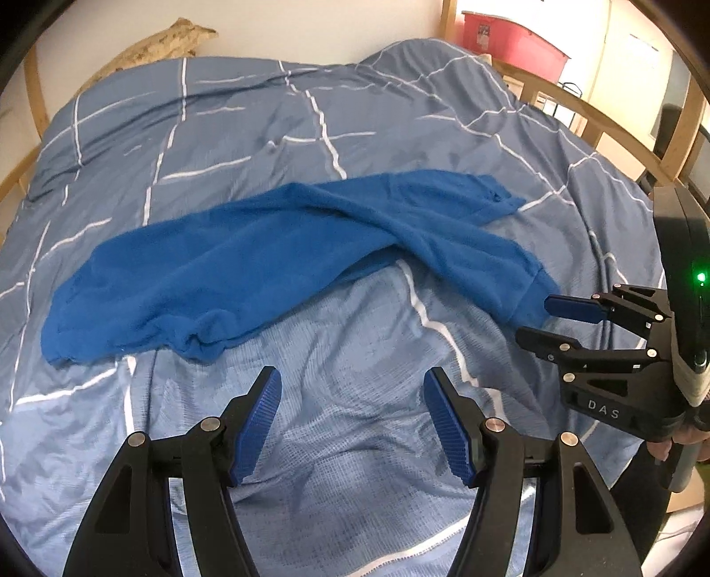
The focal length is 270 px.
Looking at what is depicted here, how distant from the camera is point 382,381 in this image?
190 millimetres

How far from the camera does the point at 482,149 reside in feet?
1.274

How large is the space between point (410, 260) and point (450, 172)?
194 millimetres

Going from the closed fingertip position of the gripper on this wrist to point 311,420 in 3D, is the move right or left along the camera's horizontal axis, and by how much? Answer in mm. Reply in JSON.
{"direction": "left", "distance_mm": 27}

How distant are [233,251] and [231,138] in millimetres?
294

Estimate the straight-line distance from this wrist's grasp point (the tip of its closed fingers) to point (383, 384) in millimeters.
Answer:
66

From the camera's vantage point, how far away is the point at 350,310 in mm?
229

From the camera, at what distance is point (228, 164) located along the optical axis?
354mm

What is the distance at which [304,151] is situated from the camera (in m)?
0.374

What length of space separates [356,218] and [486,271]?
0.132m

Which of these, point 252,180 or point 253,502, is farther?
point 252,180

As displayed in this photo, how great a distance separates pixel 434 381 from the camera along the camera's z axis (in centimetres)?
10.3

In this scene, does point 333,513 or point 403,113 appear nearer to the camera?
point 333,513

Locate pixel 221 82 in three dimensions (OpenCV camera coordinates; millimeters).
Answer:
(-371, -621, 522)

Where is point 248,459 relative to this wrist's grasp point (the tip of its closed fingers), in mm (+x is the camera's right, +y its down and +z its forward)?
(-32, 15, -60)

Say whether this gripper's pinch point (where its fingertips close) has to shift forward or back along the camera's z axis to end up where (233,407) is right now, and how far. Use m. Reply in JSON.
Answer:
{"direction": "back", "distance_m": 0.048}

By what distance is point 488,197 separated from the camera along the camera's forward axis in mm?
314

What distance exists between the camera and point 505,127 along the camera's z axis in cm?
42.9

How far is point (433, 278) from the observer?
0.805 feet

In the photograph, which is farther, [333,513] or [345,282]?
[345,282]

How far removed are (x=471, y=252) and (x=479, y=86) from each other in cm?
69.3

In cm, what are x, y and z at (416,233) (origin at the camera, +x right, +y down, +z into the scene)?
(5.6, -5.9, 22.7)

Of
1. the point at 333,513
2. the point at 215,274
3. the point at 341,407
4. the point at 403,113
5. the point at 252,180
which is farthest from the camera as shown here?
the point at 403,113

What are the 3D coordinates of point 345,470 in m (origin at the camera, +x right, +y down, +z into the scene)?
(-0.004, 0.106, 0.148)

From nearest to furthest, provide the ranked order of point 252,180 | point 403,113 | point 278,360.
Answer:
point 278,360 → point 252,180 → point 403,113

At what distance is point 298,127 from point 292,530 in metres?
0.530

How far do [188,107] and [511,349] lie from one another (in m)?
0.853
